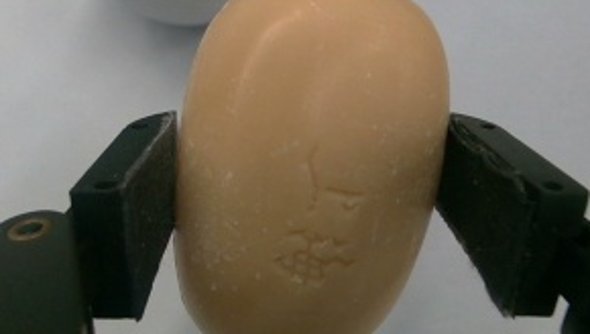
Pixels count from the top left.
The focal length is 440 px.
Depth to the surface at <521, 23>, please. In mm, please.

About 209mm from the camera.

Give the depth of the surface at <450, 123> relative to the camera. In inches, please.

The depth is 4.0in.

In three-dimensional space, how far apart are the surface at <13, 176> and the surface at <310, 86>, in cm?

About 16.6cm.

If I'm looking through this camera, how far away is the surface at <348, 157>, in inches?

Close to 3.3in.

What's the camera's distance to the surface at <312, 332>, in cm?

Maybe 9.3cm.

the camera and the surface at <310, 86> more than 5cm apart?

yes

